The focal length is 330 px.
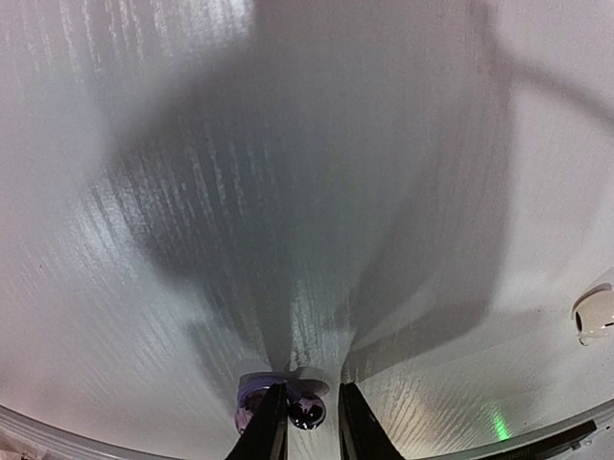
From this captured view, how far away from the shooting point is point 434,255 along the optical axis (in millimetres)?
65

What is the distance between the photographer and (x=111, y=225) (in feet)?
0.199

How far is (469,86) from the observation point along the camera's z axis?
1.78 inches

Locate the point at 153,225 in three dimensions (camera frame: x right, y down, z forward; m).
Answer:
(-0.031, -0.001, 0.061)

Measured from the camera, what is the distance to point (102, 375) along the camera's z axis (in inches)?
3.99

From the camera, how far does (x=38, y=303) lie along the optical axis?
78mm

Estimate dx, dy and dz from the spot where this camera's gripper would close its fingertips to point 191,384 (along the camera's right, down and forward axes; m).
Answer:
(-0.041, 0.001, 0.006)

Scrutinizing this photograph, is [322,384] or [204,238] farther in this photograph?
[322,384]

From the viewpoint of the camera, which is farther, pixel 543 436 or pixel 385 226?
pixel 543 436

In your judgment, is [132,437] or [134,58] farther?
[132,437]

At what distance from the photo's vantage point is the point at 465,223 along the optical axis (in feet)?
0.198

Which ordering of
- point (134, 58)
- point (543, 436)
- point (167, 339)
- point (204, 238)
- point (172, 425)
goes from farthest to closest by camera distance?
point (543, 436) → point (172, 425) → point (167, 339) → point (204, 238) → point (134, 58)

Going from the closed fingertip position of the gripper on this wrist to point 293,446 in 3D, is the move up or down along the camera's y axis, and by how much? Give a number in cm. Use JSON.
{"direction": "down", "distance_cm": 5.3}

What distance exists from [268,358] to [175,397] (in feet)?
0.169

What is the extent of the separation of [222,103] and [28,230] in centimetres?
6.2

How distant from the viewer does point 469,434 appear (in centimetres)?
14.2

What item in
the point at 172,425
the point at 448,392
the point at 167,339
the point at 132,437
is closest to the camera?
the point at 167,339

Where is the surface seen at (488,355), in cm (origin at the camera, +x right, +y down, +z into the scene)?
(5.9, 4.1, 9.0)

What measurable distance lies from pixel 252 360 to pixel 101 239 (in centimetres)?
5.3

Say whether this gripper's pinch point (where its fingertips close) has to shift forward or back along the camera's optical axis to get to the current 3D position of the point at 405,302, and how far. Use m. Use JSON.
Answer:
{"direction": "back", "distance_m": 0.020}

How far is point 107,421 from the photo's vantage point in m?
0.136

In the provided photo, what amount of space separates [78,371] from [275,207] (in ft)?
0.383

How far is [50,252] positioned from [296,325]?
0.219 ft

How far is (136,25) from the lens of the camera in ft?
0.128

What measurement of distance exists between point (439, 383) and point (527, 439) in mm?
172

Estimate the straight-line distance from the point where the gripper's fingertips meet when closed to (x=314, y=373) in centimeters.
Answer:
1.0

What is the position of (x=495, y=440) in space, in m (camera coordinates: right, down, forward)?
(0.123, 0.138, 0.159)
